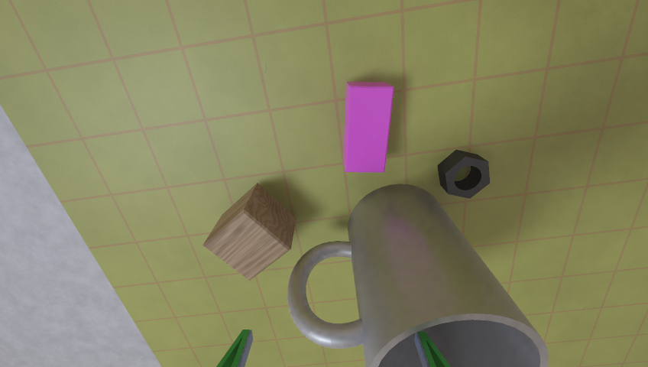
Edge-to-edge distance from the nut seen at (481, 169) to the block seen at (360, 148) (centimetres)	4.0
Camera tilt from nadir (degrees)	25
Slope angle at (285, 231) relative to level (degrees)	90
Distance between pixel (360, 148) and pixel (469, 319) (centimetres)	10.9
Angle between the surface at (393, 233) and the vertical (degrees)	0
